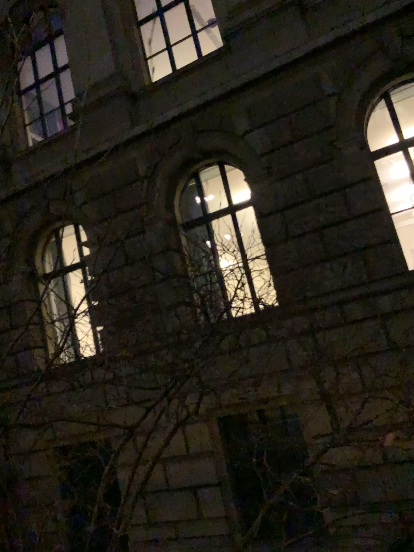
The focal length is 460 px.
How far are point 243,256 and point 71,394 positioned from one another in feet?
1.95

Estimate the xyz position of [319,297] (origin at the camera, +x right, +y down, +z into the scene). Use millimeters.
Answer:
(322, 78, 1313)

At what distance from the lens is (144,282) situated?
1.25 metres

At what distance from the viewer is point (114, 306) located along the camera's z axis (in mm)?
1201

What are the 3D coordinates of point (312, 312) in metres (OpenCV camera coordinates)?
(0.27, 0.11, 1.15)

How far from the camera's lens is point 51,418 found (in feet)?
4.46

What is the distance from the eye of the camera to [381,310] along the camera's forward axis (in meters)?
1.43

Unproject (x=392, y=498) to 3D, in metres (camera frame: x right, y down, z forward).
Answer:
(0.78, 0.95, 1.92)

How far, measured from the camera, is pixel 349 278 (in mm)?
1536

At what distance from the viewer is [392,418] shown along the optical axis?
121 cm

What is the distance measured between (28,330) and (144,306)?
30 centimetres

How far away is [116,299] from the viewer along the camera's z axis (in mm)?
1208

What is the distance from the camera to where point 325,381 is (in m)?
1.59

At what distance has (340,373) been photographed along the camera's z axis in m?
1.59
